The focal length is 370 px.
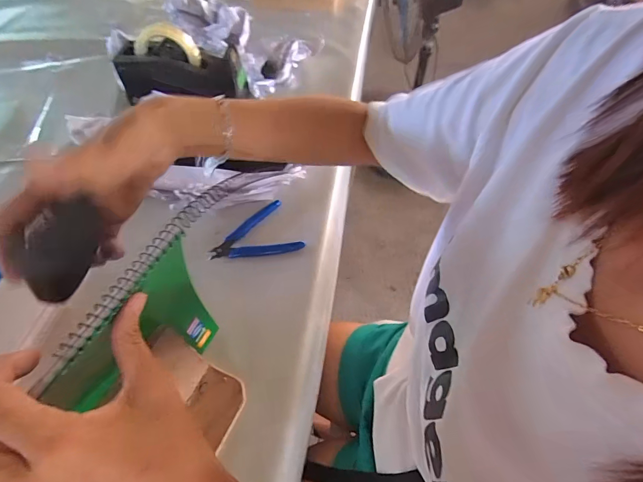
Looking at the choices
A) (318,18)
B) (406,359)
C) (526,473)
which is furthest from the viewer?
(318,18)

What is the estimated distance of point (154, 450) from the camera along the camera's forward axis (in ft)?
0.626

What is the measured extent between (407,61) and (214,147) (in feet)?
3.792

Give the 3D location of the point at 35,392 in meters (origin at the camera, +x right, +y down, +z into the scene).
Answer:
(-0.145, 0.077, 0.188)

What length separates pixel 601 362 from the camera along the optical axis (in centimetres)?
16.1

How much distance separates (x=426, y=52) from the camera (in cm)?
127.2

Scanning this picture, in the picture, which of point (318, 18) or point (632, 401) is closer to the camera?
point (632, 401)

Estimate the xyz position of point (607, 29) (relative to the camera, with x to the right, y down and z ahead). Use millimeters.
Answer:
(166, -123, 215)

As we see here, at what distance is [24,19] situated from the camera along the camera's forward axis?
2.724 feet

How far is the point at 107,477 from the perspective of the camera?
6.80 inches

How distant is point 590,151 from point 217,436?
0.369 m

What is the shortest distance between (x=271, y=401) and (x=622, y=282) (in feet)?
1.091

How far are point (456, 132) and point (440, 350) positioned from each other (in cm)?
18.1

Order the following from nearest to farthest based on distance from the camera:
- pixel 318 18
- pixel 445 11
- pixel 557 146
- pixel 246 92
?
pixel 557 146
pixel 246 92
pixel 318 18
pixel 445 11

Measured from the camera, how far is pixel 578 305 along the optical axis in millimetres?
181

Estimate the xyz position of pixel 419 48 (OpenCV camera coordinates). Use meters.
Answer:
(0.328, -0.648, 1.246)

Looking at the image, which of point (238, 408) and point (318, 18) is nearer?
point (238, 408)

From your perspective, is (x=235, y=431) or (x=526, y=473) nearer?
(x=526, y=473)

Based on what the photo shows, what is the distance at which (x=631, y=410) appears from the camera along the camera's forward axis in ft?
0.498

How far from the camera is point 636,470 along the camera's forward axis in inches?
5.76

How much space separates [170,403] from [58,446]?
0.055 metres

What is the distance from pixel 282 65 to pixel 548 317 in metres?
0.631

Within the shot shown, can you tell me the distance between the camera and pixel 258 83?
0.669 metres
